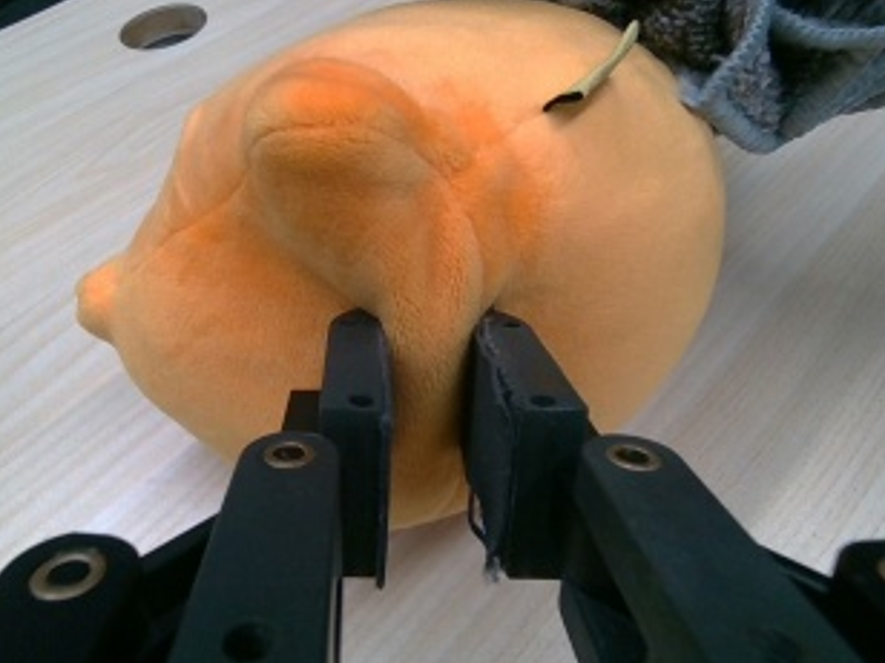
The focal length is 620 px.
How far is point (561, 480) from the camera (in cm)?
7.7
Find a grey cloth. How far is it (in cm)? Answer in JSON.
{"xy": [791, 55], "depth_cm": 13.5}
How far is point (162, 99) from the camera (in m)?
0.302
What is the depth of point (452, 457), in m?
0.104
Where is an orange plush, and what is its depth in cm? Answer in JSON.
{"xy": [380, 187], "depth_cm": 9.0}
